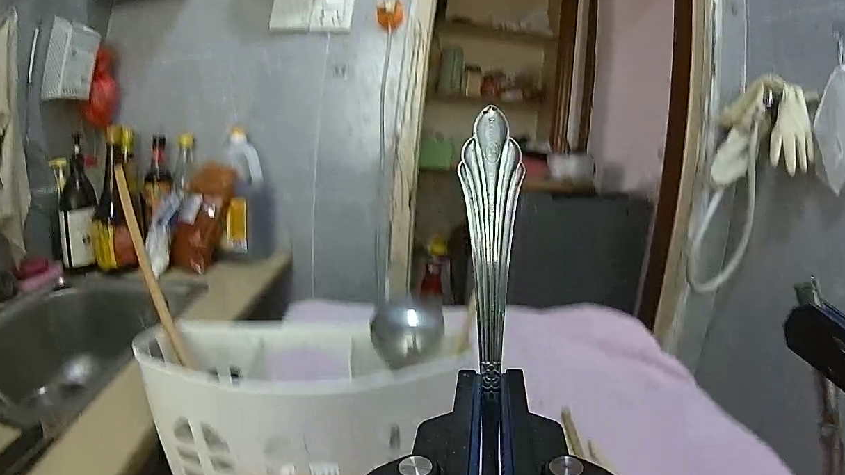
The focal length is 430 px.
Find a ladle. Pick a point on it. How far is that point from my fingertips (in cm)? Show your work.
Where the fingertips would meet: at (484, 384), depth ≈ 13.1 cm
Ladle: at (407, 333), depth ≈ 24.1 cm
Ahead = object depth − fingertip depth = 24.1 − 13.1 = 11.0 cm
Right of the fingertips ≈ -4.4 cm
Down from the fingertips ≈ 0.0 cm
Distance = √(ahead² + right² + down²) = √(11.0² + (-4.4)² + 0.0²) = 11.8 cm
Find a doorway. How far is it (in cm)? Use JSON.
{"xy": [553, 138], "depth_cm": 209.7}
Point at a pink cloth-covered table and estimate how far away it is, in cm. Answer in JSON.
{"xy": [657, 416], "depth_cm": 38.2}
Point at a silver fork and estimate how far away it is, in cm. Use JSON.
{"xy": [492, 222], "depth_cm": 11.8}
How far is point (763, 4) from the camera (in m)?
0.778
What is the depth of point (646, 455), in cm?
32.7
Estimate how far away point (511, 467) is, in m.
0.082
